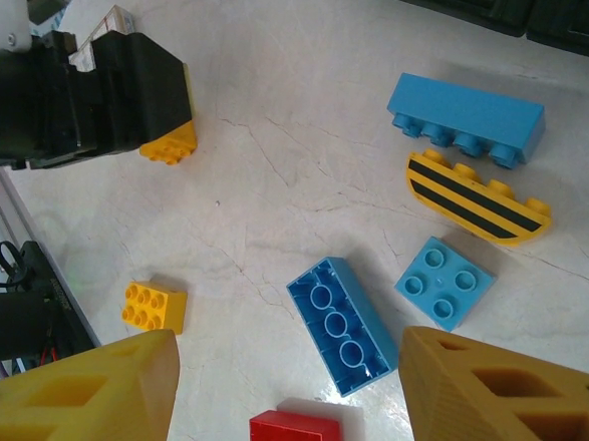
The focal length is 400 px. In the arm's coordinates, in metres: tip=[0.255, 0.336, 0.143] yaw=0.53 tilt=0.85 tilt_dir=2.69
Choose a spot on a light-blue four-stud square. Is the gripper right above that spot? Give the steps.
Light-blue four-stud square: pixel (446, 281)
Going straight down, the gripper lands at: (425, 316)
Offset right in the picture ≈ 0.015 m
Offset up in the picture ≈ 0.018 m
Picture right, in the arm's axes = (cos(yaw), sin(yaw)) = (cos(0.53), sin(0.53)) = (0.863, 0.506)
Picture up, in the arm's axes = (-sin(yaw), cos(yaw)) = (-0.506, 0.863)
Move = offset right × picture right + offset up × picture up = 0.015 × (0.863, 0.506) + 0.018 × (-0.506, 0.863) = (0.004, 0.023) m
New position = tip + move = (0.255, 0.336) + (0.004, 0.023) = (0.259, 0.359) m
Length of the move = √(0.004² + 0.023²) = 0.023 m
Lined up (within 0.02 m)? 0.023 ≥ 0.02, so no
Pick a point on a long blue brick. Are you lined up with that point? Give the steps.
Long blue brick: pixel (466, 119)
Going straight down, the gripper lands at: (425, 316)
Offset right in the picture ≈ 0.033 m
Offset up in the picture ≈ 0.086 m
Picture right, in the arm's axes = (cos(yaw), sin(yaw)) = (cos(0.53), sin(0.53)) = (0.863, 0.506)
Picture up, in the arm's axes = (-sin(yaw), cos(yaw)) = (-0.506, 0.863)
Move = offset right × picture right + offset up × picture up = 0.033 × (0.863, 0.506) + 0.086 × (-0.506, 0.863) = (-0.015, 0.091) m
New position = tip + move = (0.255, 0.336) + (-0.015, 0.091) = (0.240, 0.427) m
Length of the move = √((-0.015)² + 0.091²) = 0.092 m
Lined up (within 0.02 m)? 0.092 ≥ 0.02, so no
